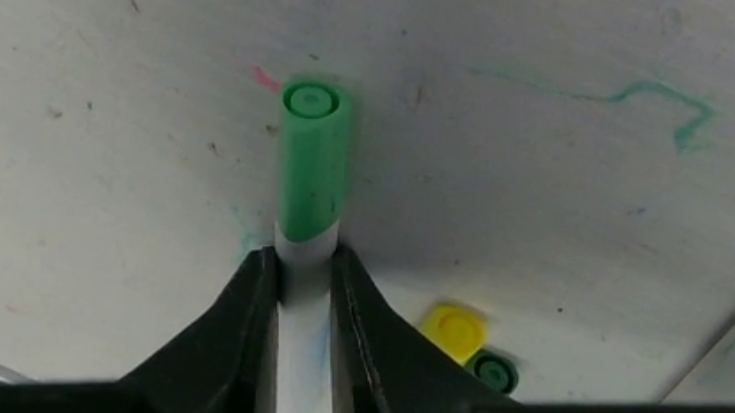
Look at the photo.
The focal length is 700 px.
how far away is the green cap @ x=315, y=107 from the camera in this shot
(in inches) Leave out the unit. 4.6
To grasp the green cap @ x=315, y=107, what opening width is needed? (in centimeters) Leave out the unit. 1.1
